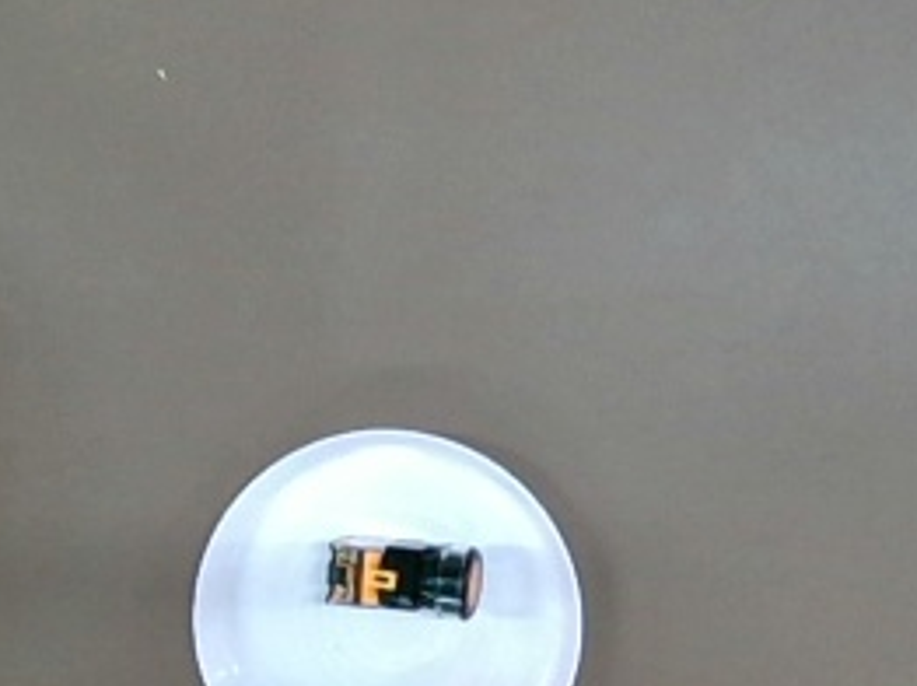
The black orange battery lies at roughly 62.1 cm from the camera.
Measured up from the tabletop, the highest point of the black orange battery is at 3.6 cm.
